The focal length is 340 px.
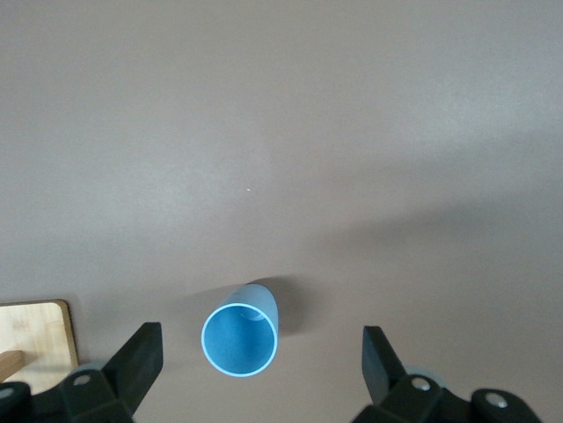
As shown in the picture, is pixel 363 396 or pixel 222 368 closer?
pixel 222 368

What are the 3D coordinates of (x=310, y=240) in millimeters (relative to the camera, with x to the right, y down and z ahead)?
(33, 32, 436)

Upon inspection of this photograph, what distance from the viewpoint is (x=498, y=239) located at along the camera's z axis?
1.383 ft

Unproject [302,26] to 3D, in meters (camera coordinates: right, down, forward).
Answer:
(0.021, -0.225, 0.406)

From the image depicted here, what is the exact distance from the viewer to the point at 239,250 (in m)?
0.44

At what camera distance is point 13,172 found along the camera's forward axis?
448mm

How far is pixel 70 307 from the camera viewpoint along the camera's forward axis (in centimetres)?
46.6

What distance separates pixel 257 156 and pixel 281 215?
80 mm

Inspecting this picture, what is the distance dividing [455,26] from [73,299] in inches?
23.54

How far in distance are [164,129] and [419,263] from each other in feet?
1.19

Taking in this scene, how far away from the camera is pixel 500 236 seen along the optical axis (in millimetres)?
421

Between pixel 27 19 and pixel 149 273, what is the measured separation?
0.35 meters

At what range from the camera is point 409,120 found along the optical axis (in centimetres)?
41.1

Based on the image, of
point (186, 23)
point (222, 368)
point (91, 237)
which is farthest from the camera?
point (91, 237)

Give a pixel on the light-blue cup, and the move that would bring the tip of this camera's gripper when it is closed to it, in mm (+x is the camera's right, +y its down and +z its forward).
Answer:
(239, 337), offset (-44, 86, 251)

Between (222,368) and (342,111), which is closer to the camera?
(222,368)

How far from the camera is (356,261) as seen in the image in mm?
435

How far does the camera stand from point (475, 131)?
409 millimetres
